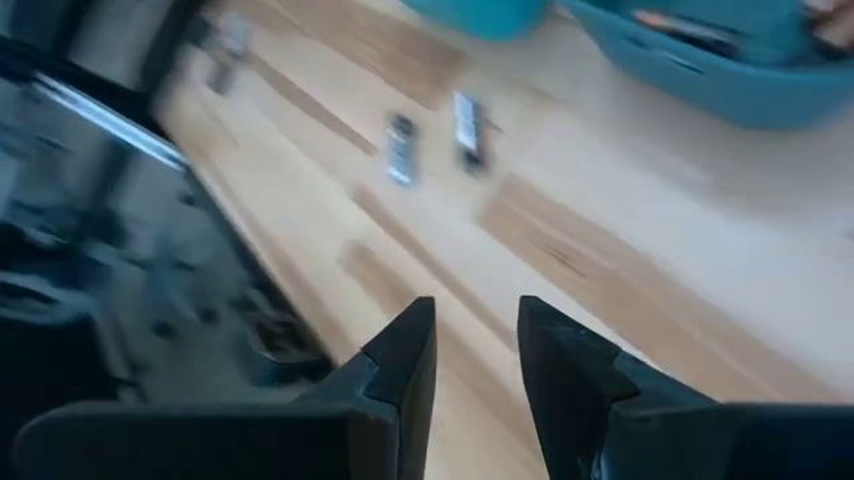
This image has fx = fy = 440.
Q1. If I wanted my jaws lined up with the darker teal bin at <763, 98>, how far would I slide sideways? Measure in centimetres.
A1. 11 cm to the right.

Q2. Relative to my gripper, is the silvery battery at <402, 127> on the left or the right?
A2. Left.

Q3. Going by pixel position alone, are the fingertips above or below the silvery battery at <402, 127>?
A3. Below.

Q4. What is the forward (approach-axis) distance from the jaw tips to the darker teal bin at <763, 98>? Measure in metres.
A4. Approx. 0.06 m.

